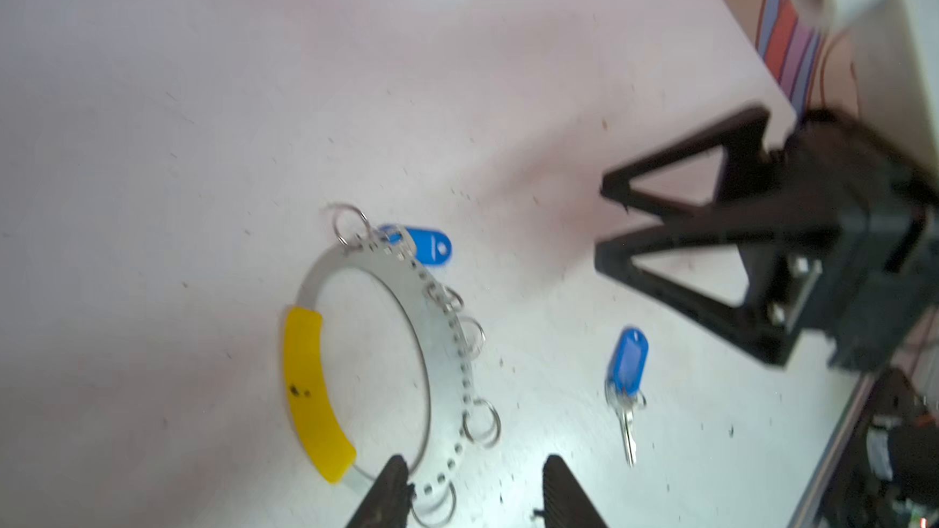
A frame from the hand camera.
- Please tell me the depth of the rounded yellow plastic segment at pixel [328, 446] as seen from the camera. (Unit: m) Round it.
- 0.18 metres
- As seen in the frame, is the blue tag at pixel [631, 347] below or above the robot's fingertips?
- Above
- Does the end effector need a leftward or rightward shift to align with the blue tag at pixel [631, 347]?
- Right
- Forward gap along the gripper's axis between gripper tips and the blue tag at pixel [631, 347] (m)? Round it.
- 0.14 metres
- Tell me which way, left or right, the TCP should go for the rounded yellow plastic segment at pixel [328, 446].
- Left
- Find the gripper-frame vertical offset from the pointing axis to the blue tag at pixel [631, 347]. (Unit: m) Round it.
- 0.07 metres down
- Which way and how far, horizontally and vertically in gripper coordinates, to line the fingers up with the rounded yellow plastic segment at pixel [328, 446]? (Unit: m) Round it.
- 0.07 metres to the left, then 0.06 metres down
